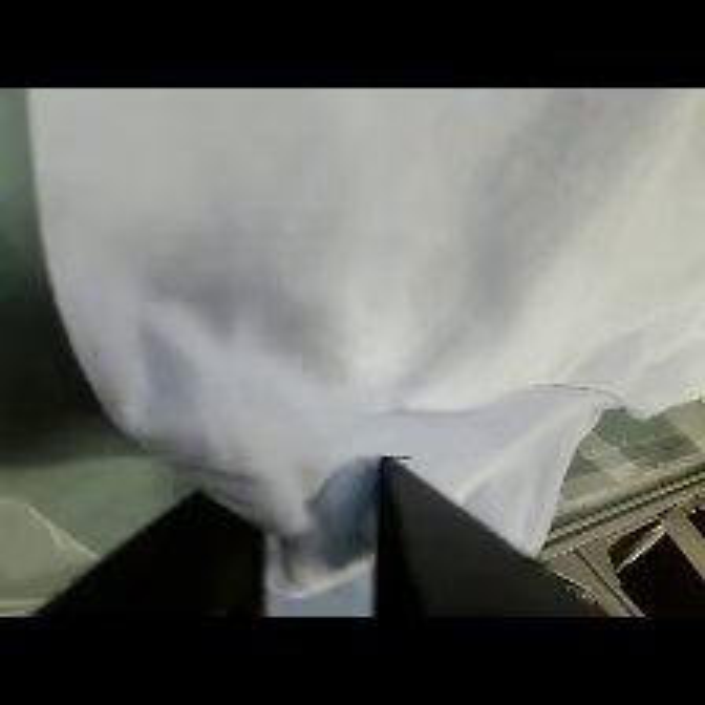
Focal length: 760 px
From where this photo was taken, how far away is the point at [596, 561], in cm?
I'd estimate 46.6 centimeters.
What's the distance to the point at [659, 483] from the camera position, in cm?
The point at [659, 483] sits about 46.6 centimeters away.
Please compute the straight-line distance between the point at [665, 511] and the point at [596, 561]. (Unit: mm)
My estimate is 95 millimeters.
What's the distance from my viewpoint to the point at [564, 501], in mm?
About 376 millimeters from the camera.
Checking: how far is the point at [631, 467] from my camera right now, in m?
Looks like 0.396 meters.
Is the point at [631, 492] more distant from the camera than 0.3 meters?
Yes.
